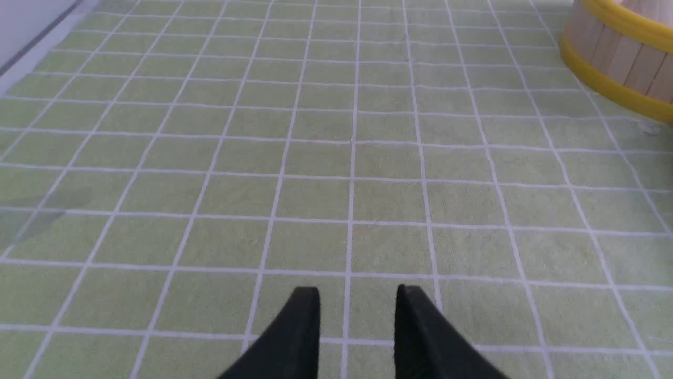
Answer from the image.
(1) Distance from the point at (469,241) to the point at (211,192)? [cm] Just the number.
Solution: 16.5
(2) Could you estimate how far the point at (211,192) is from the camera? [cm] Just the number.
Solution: 30.9
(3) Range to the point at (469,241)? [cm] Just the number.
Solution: 28.2
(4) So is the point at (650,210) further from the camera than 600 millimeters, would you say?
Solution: No.
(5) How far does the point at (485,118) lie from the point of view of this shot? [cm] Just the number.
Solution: 37.1
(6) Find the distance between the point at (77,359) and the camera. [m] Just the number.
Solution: 0.226
